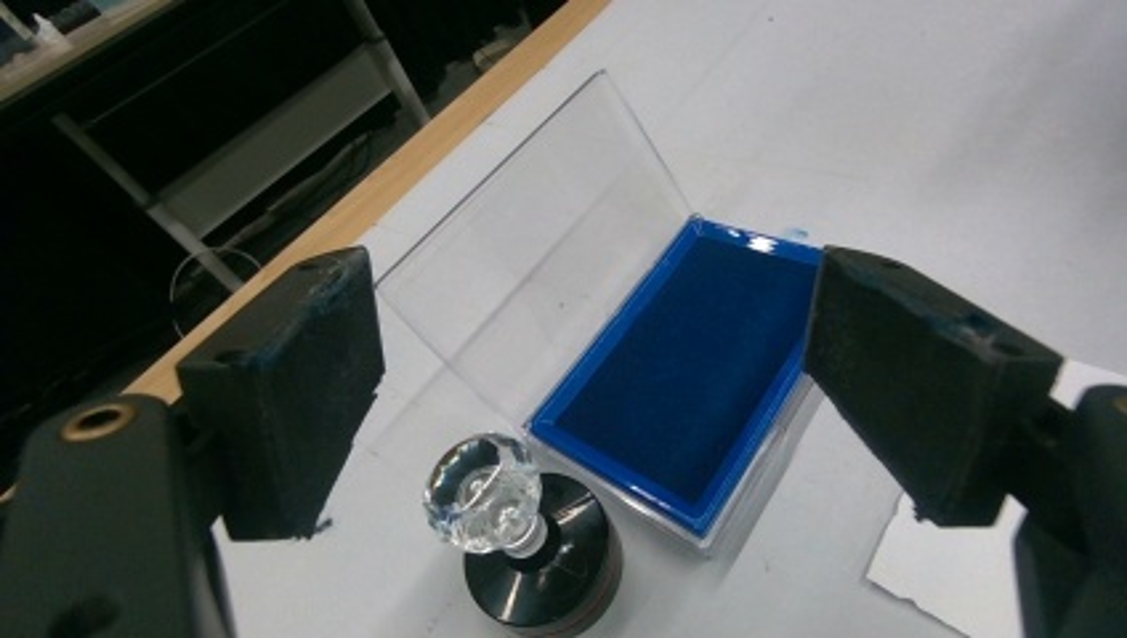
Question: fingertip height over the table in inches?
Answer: 5.2 inches.

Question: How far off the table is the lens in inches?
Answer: 8.1 inches.

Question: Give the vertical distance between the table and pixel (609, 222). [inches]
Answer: 1.3 inches.

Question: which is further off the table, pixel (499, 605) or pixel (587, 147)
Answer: Pixel (587, 147).

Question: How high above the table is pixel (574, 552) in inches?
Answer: 0.9 inches.

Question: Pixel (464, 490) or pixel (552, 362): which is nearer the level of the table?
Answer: Pixel (552, 362).

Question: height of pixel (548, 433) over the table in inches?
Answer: 0.6 inches.

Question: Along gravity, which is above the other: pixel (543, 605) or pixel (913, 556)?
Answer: Pixel (543, 605).

